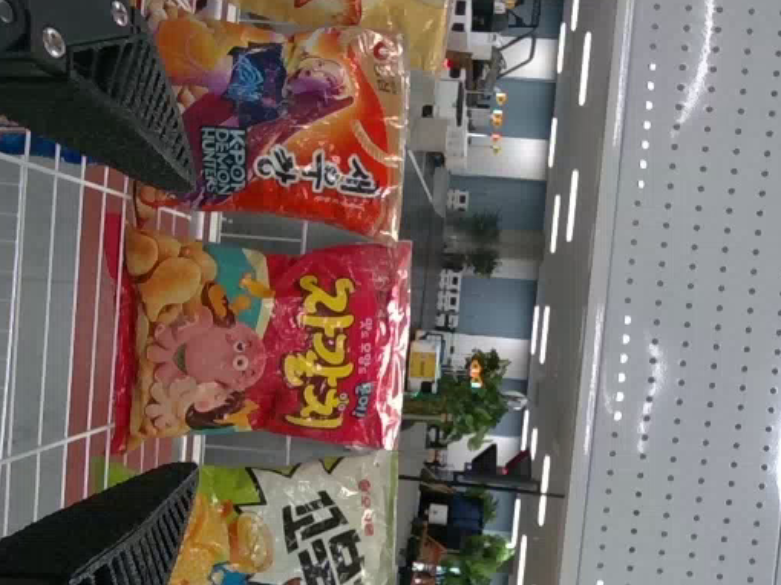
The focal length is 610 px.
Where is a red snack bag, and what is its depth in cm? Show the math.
Pixel: (241, 339)
Endpoints: (118, 338), (404, 356)
Apparent size = √((404 − 118)² + (356 − 338)²) = 287 px
Real size ≈ 21.5 cm
Depth = focal length × real size ÷ apparent size = 610 × 21.5 ÷ 287 = 45.7 cm
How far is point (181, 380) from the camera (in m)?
0.421
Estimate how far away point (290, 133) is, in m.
0.428
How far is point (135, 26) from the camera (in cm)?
12.5
